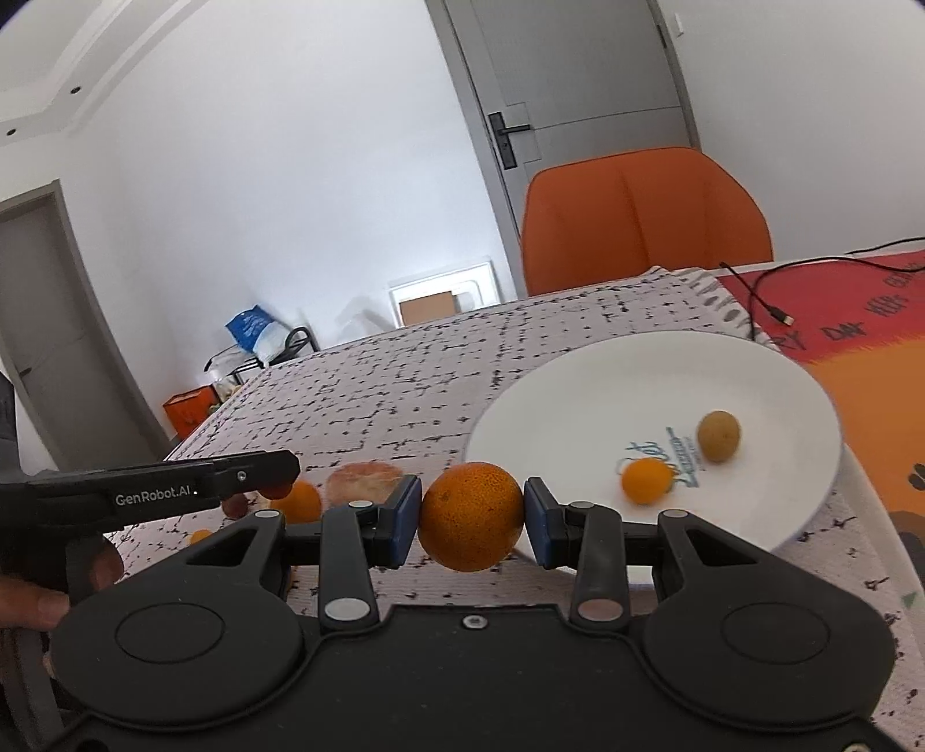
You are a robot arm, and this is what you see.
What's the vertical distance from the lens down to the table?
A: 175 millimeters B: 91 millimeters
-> A
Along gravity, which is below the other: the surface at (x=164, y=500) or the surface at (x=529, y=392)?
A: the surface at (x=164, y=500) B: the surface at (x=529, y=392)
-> B
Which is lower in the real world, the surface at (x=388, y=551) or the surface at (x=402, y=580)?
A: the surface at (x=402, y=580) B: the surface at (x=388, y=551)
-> A
